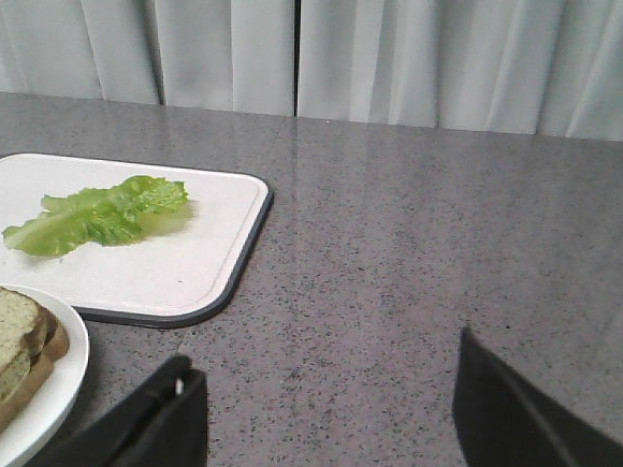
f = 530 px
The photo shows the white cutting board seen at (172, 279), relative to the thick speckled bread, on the right.
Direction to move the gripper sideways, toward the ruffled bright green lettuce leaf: left.
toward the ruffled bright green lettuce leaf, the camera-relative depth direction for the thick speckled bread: farther
